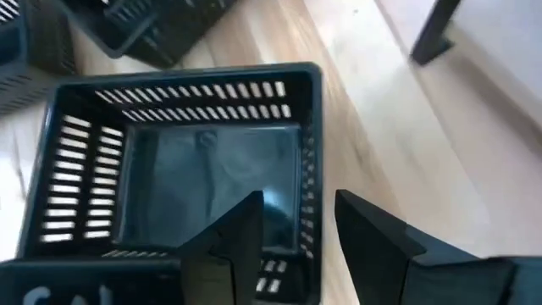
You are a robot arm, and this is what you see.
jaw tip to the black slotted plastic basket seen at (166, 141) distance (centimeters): 12.7
